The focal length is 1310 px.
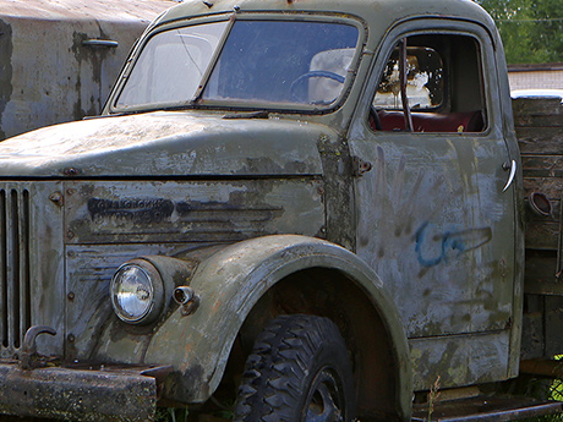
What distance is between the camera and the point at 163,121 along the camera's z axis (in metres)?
4.90

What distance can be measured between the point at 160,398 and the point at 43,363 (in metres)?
0.43

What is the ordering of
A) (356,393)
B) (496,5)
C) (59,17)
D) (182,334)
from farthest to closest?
(496,5)
(59,17)
(356,393)
(182,334)

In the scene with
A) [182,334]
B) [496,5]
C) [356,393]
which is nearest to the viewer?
[182,334]

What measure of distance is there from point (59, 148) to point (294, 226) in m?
0.90

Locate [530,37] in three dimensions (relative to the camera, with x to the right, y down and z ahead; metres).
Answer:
(9.65, -6.74, 50.24)

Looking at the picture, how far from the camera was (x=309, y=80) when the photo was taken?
517 cm

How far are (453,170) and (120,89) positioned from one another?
154 cm

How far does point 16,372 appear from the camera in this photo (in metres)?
4.17

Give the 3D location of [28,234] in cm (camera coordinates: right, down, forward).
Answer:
(-81, 7, 424)

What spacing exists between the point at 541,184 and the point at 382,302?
1276 mm

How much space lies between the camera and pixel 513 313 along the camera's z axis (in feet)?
18.3

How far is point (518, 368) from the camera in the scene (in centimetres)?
575

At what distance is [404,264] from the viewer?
5.13 m

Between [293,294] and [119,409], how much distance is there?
1002mm

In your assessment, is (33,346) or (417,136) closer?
(33,346)

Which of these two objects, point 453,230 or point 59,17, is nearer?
point 453,230

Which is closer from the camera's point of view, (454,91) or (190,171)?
(190,171)

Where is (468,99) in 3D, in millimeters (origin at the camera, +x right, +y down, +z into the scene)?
(801, -478, 5574)

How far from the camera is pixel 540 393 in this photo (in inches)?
272

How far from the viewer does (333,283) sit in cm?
476

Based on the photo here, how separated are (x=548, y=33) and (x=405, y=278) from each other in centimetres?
4664

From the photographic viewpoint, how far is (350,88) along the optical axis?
5.06 m
